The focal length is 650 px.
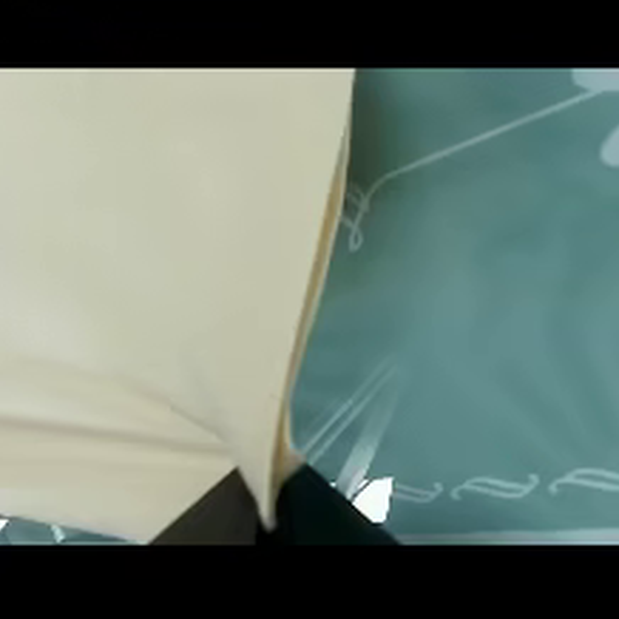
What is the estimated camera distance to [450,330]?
224 millimetres

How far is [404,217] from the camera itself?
0.709 ft

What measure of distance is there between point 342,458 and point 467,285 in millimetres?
92

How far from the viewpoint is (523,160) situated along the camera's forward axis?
0.636 ft

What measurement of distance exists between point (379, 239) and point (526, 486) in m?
0.102

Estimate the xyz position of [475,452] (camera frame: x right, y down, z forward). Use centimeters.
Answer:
(6.0, 5.2, 23.7)

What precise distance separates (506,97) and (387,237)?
0.055m

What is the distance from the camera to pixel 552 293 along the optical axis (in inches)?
8.04

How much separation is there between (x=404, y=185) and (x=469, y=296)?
0.137ft

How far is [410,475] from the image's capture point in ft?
0.828

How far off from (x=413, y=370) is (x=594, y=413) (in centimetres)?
5.9

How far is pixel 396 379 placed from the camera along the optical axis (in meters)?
0.240

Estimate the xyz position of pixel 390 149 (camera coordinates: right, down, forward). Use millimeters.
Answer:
(25, -50, 210)

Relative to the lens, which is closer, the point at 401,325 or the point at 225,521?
the point at 225,521

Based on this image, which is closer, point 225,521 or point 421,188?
point 225,521

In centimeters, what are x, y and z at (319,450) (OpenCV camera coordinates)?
(0.4, 5.8, 26.6)

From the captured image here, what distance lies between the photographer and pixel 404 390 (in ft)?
0.788

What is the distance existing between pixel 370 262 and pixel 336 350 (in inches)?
1.51

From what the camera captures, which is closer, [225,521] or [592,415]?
[225,521]

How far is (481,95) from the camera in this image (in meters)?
0.193

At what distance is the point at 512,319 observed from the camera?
0.698 ft
